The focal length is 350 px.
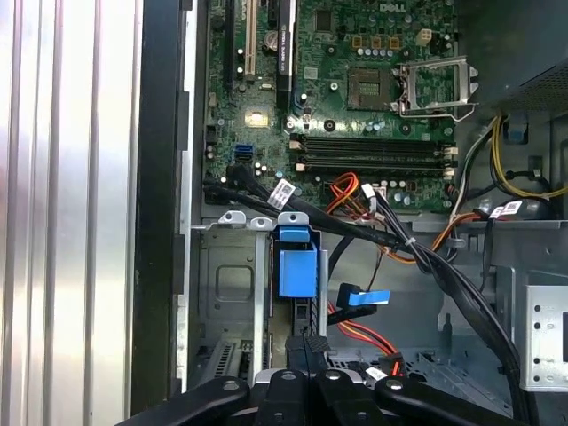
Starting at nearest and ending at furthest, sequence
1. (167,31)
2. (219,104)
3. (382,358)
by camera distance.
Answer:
(167,31), (382,358), (219,104)

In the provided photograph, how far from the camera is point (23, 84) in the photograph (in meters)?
0.350

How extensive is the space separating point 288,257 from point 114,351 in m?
0.254

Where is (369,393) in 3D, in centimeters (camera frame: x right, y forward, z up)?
(2.6, 10.4, -5.2)

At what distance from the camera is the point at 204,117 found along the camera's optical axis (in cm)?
33.8

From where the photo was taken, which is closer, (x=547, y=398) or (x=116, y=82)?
(x=547, y=398)

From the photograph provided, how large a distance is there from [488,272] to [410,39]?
235 mm

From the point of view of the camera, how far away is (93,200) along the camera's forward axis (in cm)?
35.2

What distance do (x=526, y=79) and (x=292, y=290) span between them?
237mm

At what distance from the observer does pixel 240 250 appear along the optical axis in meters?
0.351

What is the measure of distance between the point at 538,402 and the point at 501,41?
0.907 ft

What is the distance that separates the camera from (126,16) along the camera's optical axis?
358mm

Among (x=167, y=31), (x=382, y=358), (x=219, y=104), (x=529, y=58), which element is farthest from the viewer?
(x=219, y=104)

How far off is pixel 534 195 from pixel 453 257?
0.090m

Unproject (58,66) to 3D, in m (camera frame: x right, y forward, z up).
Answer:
(-0.226, 0.352, 0.153)

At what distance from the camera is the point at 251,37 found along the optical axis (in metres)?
0.332

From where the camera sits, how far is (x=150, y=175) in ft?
0.592

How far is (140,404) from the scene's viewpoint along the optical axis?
0.178 meters

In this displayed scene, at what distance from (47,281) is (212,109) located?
0.781 feet

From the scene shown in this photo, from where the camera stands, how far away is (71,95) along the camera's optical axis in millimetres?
353

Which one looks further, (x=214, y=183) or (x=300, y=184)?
(x=300, y=184)

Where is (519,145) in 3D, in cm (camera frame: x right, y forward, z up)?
(24.6, 36.1, 7.4)

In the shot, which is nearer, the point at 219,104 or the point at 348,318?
the point at 348,318
